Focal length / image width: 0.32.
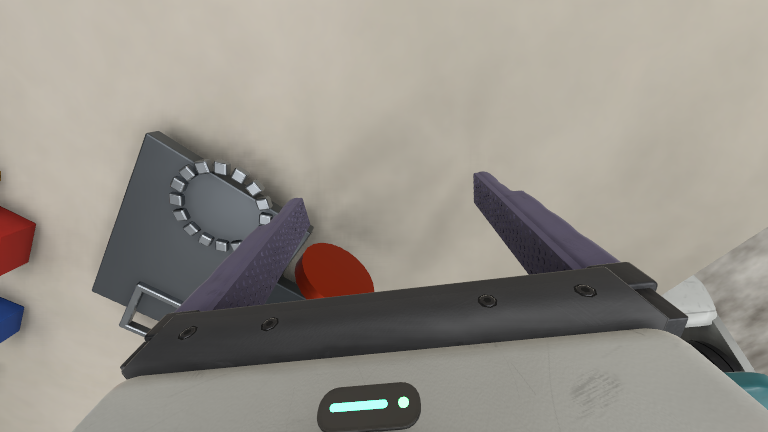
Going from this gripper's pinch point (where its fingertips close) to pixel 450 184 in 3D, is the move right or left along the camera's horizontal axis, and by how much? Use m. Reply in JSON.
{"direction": "right", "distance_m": 0.058}

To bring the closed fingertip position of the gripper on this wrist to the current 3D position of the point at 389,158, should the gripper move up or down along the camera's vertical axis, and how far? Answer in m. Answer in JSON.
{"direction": "up", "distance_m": 0.038}

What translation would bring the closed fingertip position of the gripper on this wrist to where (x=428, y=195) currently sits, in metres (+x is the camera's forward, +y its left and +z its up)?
(0.044, -0.038, 0.007)

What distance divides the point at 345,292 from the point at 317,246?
4.7 cm

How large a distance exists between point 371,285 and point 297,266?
2.58 inches

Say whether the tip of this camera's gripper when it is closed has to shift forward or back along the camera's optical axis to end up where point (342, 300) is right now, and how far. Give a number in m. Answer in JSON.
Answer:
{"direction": "back", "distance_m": 0.130}

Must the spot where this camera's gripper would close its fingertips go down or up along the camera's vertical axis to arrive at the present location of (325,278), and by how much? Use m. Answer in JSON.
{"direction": "down", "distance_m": 0.060}

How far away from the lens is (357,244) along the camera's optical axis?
0.276 metres

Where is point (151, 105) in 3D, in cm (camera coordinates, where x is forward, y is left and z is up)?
(22.3, 19.1, 9.1)

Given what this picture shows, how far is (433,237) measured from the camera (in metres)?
0.271

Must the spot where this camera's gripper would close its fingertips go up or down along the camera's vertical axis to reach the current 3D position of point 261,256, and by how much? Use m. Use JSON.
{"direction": "down", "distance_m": 0.033}

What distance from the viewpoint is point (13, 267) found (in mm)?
278

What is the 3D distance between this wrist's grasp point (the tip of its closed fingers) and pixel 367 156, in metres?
0.053

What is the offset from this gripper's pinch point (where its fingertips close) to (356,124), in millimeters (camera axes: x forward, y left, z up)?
(18, 26, 64)

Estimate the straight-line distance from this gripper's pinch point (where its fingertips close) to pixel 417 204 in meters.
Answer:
0.056

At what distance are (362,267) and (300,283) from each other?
0.212 ft

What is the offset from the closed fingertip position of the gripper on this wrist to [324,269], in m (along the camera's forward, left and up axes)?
(0.004, 0.050, -0.054)

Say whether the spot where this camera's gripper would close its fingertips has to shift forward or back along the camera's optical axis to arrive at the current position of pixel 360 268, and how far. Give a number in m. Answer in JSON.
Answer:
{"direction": "forward", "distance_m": 0.036}

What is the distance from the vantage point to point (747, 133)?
22.4 cm

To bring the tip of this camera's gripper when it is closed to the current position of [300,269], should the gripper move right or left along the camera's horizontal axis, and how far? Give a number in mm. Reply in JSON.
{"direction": "left", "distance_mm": 65}
